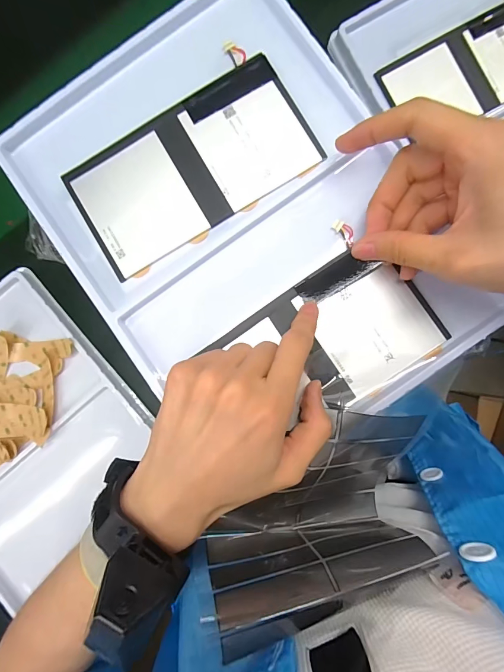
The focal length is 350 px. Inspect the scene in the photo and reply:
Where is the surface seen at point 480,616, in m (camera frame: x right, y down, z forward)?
(0.122, 0.149, 0.184)

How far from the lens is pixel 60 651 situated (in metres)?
0.23

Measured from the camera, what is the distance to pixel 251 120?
9.92 inches

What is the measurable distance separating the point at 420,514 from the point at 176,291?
10.67 inches

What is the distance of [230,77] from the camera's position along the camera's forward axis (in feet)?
0.83

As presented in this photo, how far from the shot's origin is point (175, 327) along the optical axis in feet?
0.83

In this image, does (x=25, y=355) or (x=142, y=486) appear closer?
(x=142, y=486)

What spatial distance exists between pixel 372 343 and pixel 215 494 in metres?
0.14

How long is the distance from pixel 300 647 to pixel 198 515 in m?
0.11

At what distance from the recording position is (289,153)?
0.25m

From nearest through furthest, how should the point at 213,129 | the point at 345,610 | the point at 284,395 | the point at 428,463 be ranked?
1. the point at 284,395
2. the point at 345,610
3. the point at 213,129
4. the point at 428,463

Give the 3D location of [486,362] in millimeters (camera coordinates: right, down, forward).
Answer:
(713, 80, 1050)

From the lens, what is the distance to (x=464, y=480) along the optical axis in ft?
0.96

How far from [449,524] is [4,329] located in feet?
1.48

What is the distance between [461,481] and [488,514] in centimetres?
4.6

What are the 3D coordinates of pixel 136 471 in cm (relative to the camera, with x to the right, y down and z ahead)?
(-7.0, 8.2, 20.8)

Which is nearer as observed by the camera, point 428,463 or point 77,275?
point 77,275

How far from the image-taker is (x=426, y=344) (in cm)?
23.9

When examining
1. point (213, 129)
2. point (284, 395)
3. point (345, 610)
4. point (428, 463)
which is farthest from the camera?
point (428, 463)

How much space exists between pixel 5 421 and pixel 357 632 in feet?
1.23

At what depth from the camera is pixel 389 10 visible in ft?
1.17

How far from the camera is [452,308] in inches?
9.52

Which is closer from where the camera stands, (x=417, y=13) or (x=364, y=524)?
(x=364, y=524)
